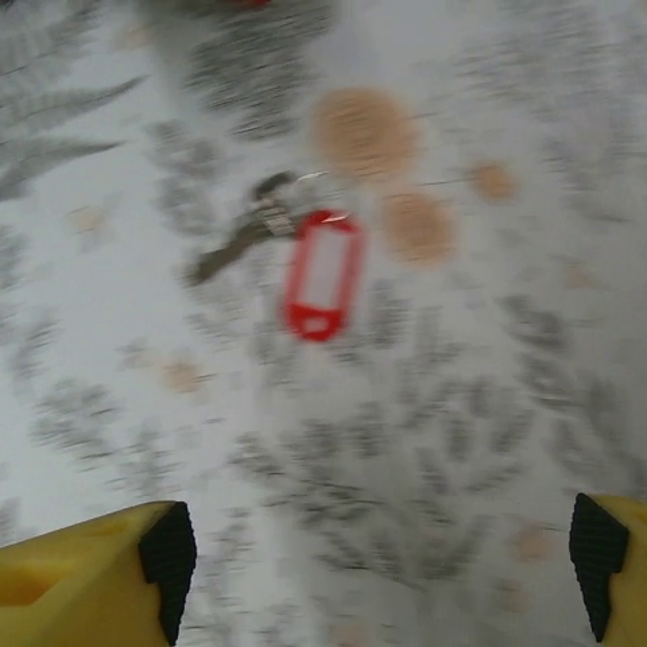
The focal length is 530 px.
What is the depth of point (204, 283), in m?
0.180
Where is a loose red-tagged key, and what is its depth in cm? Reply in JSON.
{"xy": [322, 270], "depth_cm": 18.5}
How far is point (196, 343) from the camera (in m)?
0.175
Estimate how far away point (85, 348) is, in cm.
16.9
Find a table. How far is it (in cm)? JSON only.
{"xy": [588, 162], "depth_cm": 21.8}
